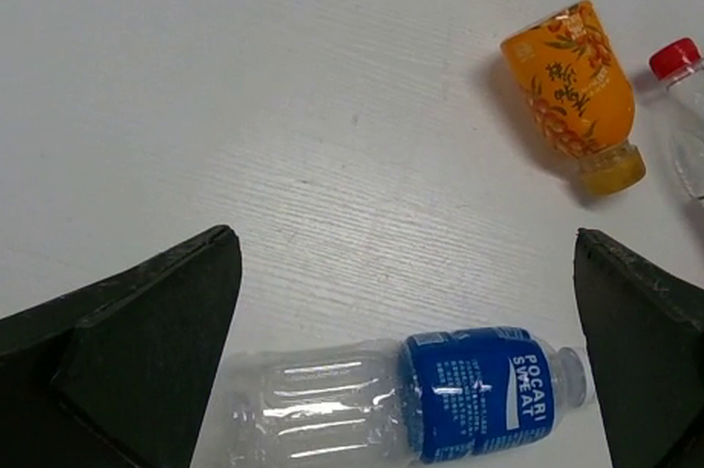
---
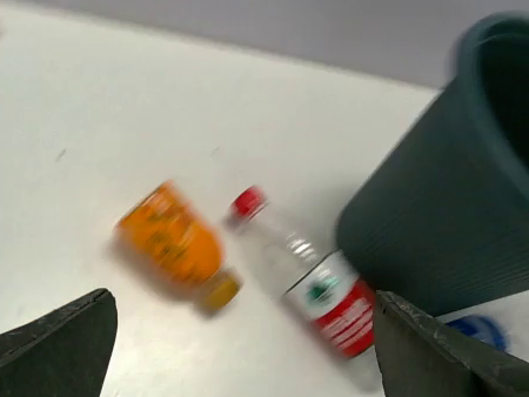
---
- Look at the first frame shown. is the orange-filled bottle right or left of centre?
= right
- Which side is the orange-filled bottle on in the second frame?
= left
